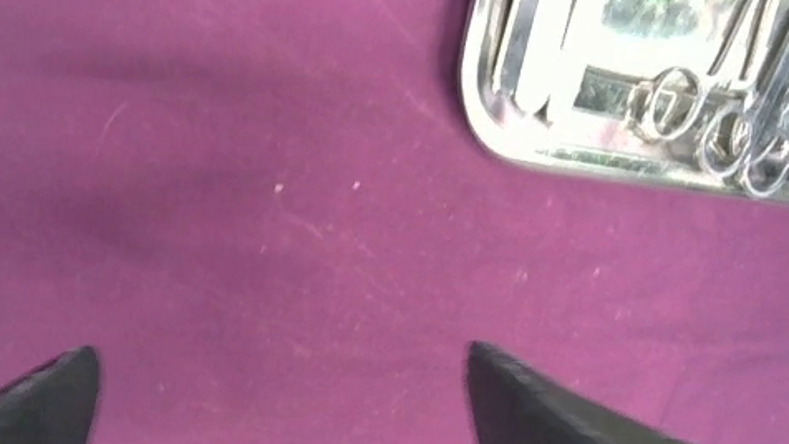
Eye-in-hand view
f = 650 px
Query: Is the purple cloth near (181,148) right of the gripper or left of it?
Result: Left.
Query: Is the small shiny rectangular steel tray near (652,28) on the left or right of the gripper as seen in the photo?
Result: Right.
Query: How far ahead, along the approach direction, is the purple cloth from the gripper fingers?
Result: Approximately 7.5cm.
Query: fingertips to the small shiny rectangular steel tray, forward component along the gripper's pointing direction only?
Result: Approximately 13.3cm.
